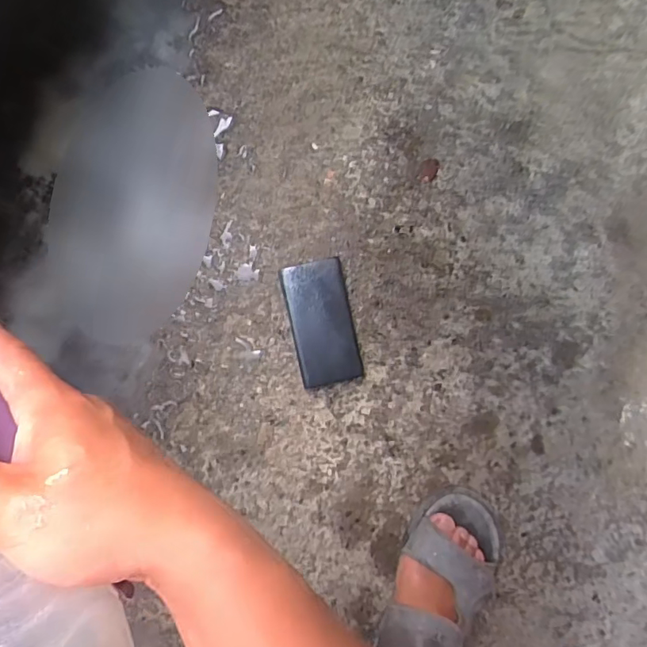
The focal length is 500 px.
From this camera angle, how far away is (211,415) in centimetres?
54.6

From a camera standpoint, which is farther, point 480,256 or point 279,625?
point 480,256

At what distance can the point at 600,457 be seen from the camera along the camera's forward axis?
56.5 cm

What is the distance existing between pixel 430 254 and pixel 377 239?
61 millimetres

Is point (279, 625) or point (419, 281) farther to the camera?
point (419, 281)

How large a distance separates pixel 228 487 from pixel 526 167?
481mm

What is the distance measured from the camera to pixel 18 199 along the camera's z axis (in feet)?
1.73

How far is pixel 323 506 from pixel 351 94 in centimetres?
45.3

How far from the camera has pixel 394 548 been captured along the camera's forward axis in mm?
552

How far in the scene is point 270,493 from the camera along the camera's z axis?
54.7 centimetres

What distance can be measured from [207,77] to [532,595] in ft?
2.23

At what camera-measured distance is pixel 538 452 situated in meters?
0.56

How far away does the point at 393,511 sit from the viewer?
55.1cm

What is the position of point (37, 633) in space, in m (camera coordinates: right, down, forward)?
(-0.108, 0.117, 0.187)

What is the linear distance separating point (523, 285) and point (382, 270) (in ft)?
0.52

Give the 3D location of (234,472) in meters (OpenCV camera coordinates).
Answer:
(-0.098, 0.164, 0.547)

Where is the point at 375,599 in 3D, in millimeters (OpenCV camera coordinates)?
(58, 309, 554)

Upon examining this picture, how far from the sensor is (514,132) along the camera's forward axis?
0.54 meters

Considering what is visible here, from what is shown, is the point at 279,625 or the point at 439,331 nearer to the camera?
the point at 279,625

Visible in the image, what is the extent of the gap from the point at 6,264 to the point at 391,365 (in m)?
0.43

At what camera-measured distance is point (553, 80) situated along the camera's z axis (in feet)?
1.78
